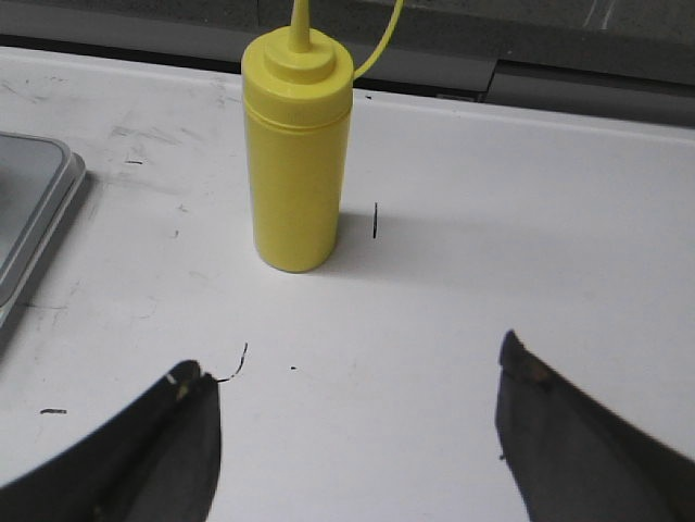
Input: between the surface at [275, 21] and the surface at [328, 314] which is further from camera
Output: The surface at [275, 21]
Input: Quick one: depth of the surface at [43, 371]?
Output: 34.2 cm
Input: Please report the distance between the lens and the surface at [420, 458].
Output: 33.0 cm
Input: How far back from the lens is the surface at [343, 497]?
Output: 31.4 cm
